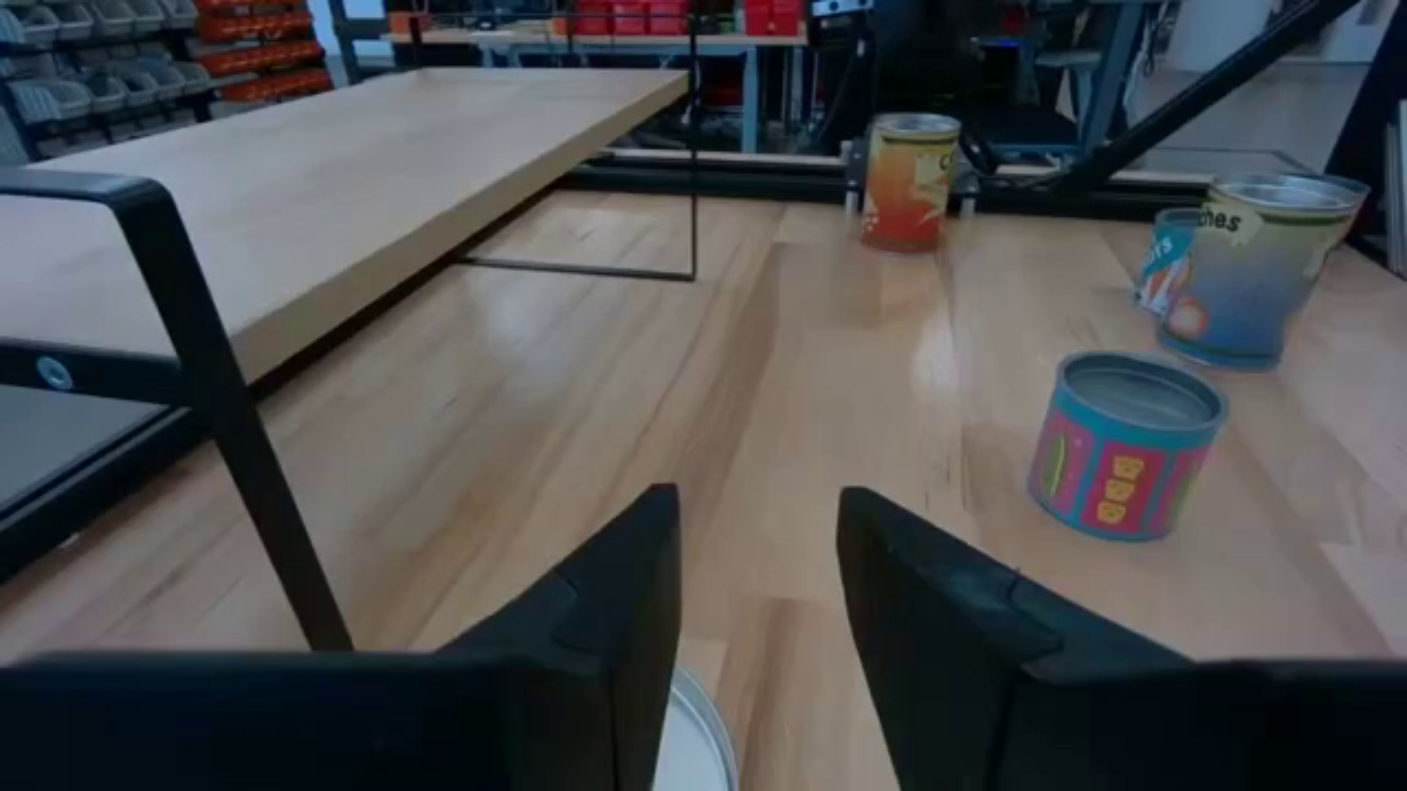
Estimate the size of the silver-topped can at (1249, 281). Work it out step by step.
Actual span ≈ 11.1 cm
Edge pixels: (1215, 363), (1293, 177)
Apparent span = √((1293 - 1215)² + (363 - 177)²) = 202 px
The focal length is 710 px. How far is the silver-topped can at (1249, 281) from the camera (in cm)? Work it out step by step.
Distance from the camera = focal length · actual span / apparent span = 710 · 11.1 / 202 = 39.0 cm
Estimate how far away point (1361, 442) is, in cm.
36.0
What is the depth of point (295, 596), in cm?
17.1
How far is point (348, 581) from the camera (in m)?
0.287
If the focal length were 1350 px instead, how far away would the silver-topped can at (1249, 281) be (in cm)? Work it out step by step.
Distance from the camera = focal length · actual span / apparent span = 1350 · 11.1 / 202 = 74.2 cm
